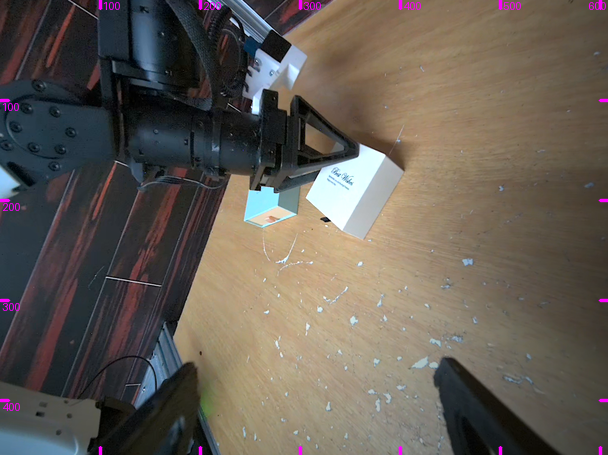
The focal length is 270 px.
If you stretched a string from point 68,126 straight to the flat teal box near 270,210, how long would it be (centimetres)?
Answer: 23.6 cm
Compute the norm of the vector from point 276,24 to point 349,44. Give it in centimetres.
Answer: 31.0 cm
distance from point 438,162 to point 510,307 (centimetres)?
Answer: 12.4 cm
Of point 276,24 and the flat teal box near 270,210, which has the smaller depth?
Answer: the flat teal box near 270,210
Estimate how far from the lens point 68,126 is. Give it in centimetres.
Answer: 18.8 cm
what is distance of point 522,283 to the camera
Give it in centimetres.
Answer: 17.4 cm
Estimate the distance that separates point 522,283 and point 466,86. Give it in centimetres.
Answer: 16.8 cm
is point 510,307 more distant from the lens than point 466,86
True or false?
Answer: false
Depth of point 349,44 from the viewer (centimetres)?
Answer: 40.8 cm
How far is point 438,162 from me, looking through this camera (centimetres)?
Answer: 24.2 cm
